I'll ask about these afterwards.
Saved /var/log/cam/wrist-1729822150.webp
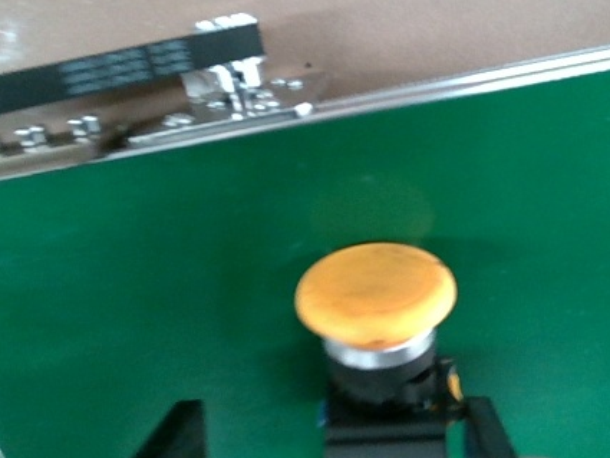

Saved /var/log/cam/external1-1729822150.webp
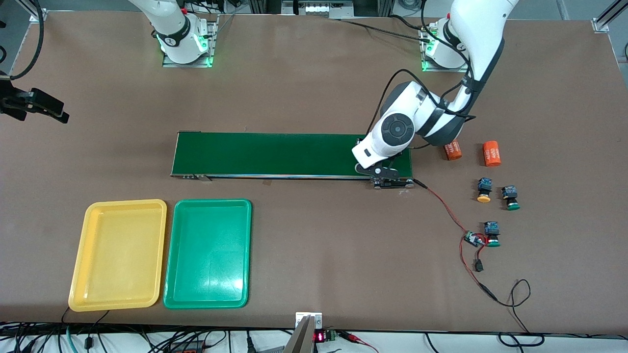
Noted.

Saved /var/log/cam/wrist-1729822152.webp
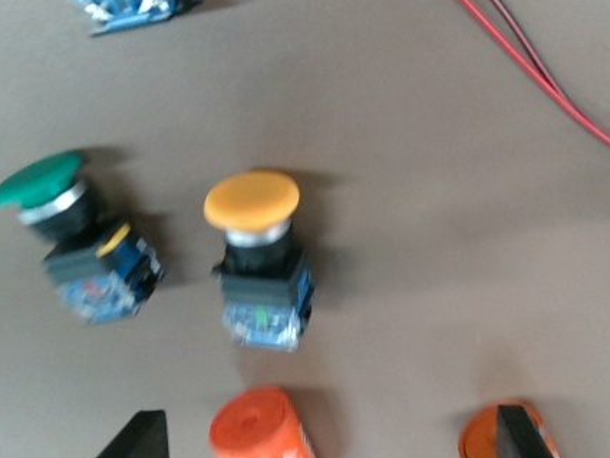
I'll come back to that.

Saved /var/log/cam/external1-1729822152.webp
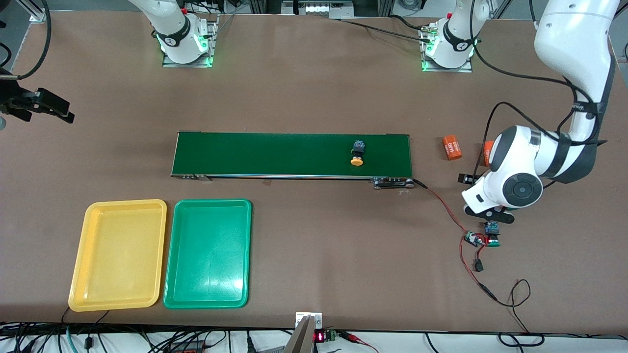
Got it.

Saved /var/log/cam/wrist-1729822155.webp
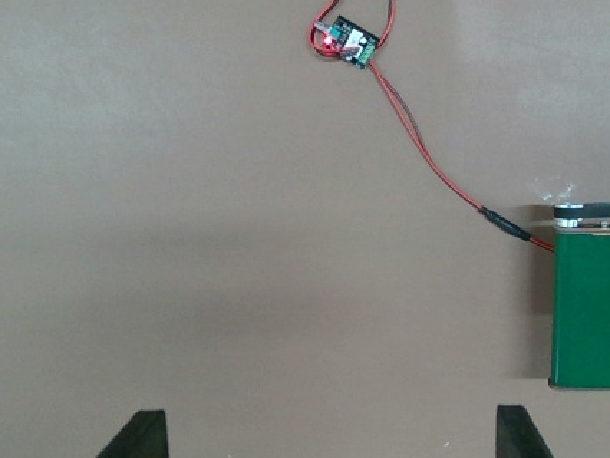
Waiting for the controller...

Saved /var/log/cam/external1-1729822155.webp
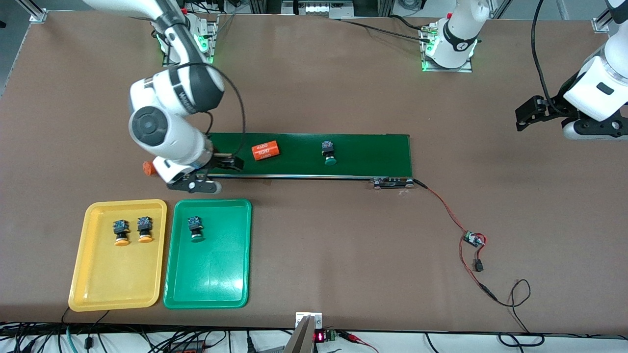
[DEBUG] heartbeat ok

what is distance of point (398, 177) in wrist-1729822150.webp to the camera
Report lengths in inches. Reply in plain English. Around 5.6 inches.
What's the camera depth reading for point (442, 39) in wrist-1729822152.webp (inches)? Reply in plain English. Close to 7.8 inches.
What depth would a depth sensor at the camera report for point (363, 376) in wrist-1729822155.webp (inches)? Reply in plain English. Point (363, 376) in wrist-1729822155.webp sits about 24.3 inches away.
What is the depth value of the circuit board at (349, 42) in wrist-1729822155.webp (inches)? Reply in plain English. Around 21.6 inches.
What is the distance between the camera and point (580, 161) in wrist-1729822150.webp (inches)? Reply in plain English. That's 5.4 inches.
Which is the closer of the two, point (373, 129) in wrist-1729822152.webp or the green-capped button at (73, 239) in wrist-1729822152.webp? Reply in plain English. The closer one is point (373, 129) in wrist-1729822152.webp.
